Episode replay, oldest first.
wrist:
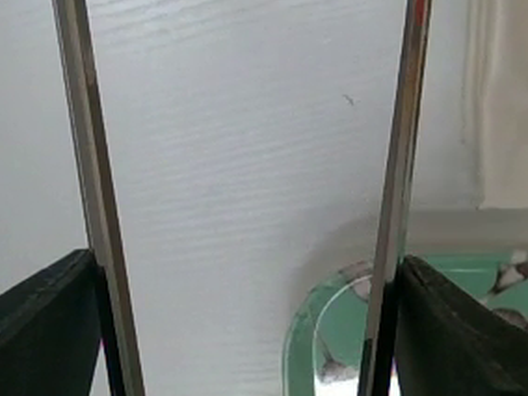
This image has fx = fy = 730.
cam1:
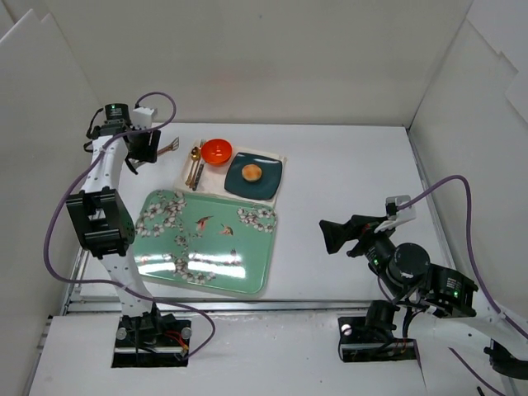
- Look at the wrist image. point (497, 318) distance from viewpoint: 10.6 centimetres
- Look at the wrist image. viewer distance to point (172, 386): 31.7 centimetres
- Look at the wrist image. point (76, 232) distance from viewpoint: 30.8 centimetres
